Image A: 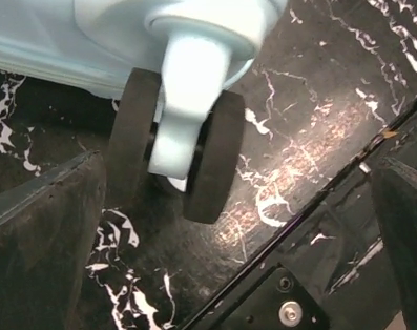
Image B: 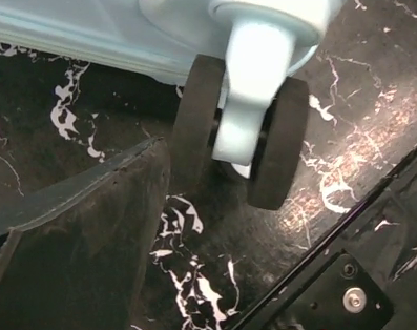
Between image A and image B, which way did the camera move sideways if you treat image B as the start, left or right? right
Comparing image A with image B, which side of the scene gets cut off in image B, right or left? right
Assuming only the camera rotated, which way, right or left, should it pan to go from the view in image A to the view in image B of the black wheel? left
